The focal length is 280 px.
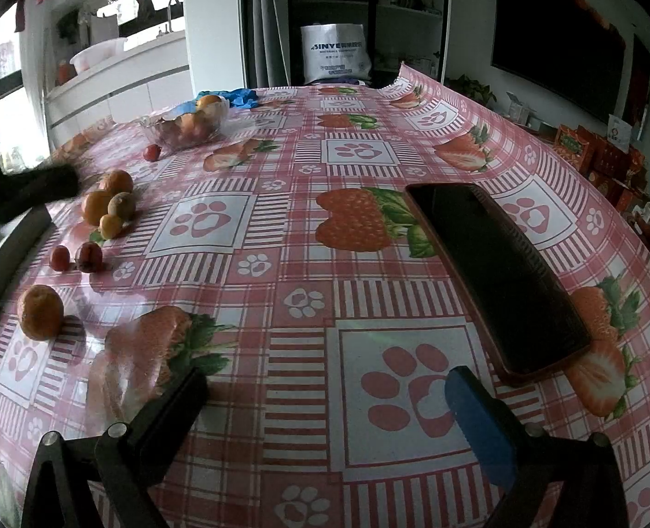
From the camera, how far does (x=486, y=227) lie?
0.558 feet

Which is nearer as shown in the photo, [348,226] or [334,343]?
[334,343]

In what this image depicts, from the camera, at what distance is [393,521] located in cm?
6.7

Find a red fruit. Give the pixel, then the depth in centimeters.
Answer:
(151, 152), 29.1 centimeters

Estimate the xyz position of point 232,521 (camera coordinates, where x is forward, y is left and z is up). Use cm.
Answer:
(6.6, 3.4, -9.1)

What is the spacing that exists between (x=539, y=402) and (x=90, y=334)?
24.6 centimetres

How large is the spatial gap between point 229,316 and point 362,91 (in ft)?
1.944

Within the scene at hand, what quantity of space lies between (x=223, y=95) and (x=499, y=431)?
63.1cm

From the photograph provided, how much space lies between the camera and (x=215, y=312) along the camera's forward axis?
0.135 metres

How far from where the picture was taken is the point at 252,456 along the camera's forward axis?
86 mm

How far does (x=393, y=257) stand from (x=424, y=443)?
0.344 ft

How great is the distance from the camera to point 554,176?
166 mm

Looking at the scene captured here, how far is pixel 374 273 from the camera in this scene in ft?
0.506

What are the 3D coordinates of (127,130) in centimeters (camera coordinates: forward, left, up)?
(49.4, 46.0, 32.8)

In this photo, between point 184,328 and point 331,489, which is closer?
point 331,489

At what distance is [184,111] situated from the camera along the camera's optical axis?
1.142 ft

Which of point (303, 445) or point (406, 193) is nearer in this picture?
point (303, 445)

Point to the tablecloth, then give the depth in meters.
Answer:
(332, 269), 0.156 meters

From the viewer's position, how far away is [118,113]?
1138mm
